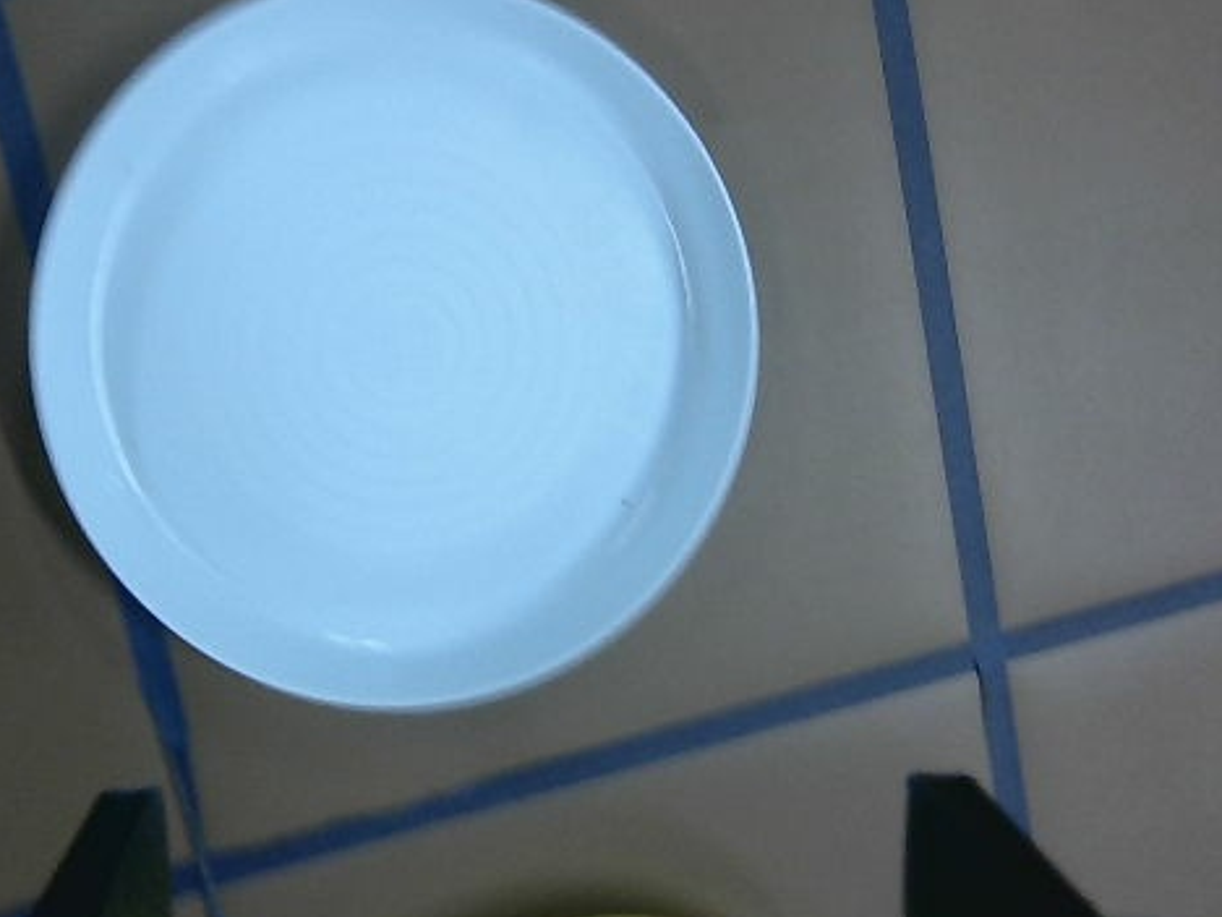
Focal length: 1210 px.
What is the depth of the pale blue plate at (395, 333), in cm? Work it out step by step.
Physical size ~ 19.6 cm
Edge pixels: (30, 339), (758, 339)
Apparent size = 758 - 30 = 728 px
Depth = focal length * physical size / apparent size = 1210 * 19.6 / 728 = 32.6 cm
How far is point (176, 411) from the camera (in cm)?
31.8
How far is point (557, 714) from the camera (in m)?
0.348
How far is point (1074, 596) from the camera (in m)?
0.370
